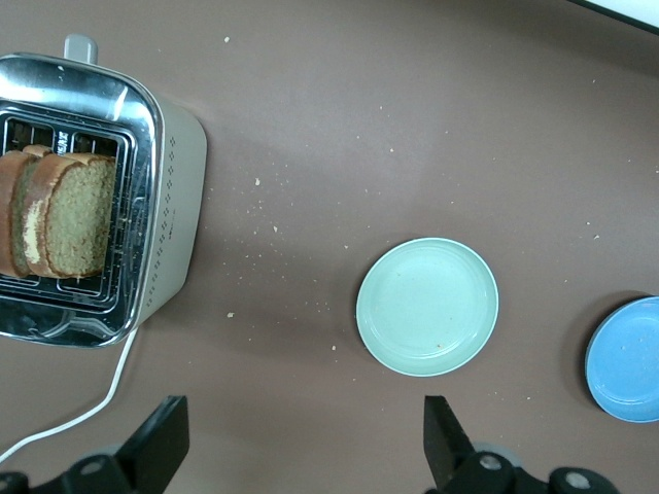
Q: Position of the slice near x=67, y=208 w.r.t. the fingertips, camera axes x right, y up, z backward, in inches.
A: (-7.9, 3.8, -5.9)
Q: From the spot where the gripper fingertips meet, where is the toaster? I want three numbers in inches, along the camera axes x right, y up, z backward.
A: (-8.0, 7.2, -6.3)
